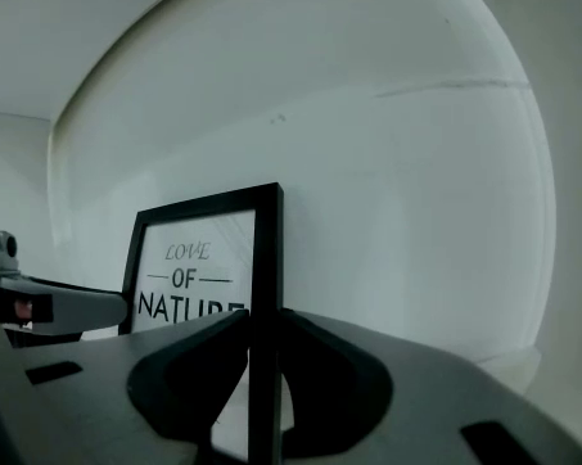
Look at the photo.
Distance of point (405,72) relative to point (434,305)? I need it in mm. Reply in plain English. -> The distance separating point (434,305) and point (405,72) is roughly 151mm.
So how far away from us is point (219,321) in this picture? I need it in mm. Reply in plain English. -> Relative to the camera, point (219,321) sits at a depth of 91mm.
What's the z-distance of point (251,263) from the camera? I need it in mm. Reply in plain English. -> Relative to the camera, point (251,263) sits at a depth of 125mm.
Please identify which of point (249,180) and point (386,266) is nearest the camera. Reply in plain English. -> Of point (249,180) and point (386,266), the lower depth value goes to point (386,266).
